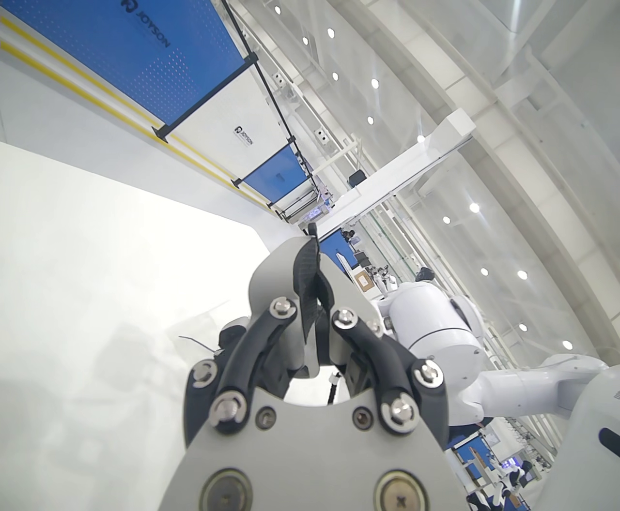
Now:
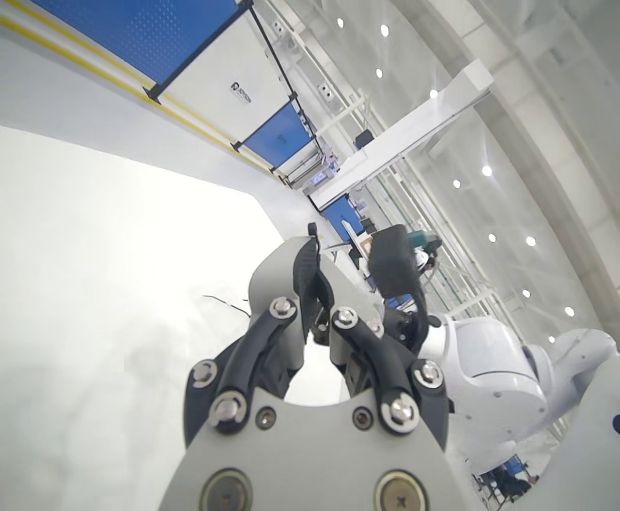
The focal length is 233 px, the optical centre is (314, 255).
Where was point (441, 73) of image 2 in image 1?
[427, 121]
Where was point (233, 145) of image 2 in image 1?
[234, 181]
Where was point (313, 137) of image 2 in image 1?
[309, 176]
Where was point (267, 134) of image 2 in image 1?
[266, 172]
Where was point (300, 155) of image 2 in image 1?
[297, 192]
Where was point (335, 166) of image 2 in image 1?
[330, 203]
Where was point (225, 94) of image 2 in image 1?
[229, 136]
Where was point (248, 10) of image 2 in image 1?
[253, 65]
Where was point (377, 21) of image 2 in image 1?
[368, 75]
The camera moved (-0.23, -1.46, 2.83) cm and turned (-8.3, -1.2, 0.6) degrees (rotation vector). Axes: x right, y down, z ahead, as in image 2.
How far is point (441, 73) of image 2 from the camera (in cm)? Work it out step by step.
In image 1: (427, 121)
Lens distortion: too large to triangulate
Estimated depth ≈ 350.5 cm
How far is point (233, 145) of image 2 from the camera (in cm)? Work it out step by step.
In image 1: (234, 181)
Lens distortion: small
Without the rotation = (234, 181) rotated by (8.3, 1.2, -0.6) degrees = (234, 143)
Parallax in y = 143 - 145 = -2 px, too small to triangulate
Estimated depth ≈ 312.6 cm
